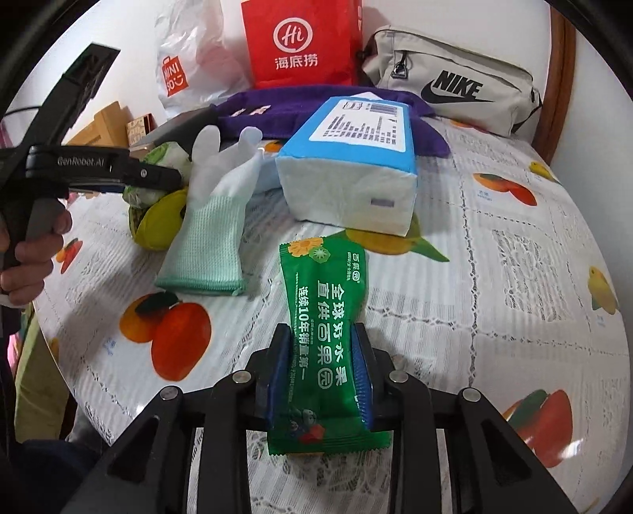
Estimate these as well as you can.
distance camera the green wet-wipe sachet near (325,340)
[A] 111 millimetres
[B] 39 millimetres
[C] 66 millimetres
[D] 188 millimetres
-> [A] 111 millimetres
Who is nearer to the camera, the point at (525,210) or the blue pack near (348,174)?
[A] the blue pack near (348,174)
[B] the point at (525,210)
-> [A] the blue pack near (348,174)
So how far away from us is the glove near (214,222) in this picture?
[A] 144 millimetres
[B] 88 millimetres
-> [A] 144 millimetres
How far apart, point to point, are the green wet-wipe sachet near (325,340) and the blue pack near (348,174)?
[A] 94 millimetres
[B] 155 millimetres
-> [A] 94 millimetres
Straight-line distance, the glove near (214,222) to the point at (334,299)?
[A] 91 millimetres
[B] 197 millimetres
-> [A] 91 millimetres
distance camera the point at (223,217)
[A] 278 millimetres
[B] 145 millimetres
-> [B] 145 millimetres
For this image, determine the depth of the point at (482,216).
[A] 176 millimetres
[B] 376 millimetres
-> [A] 176 millimetres
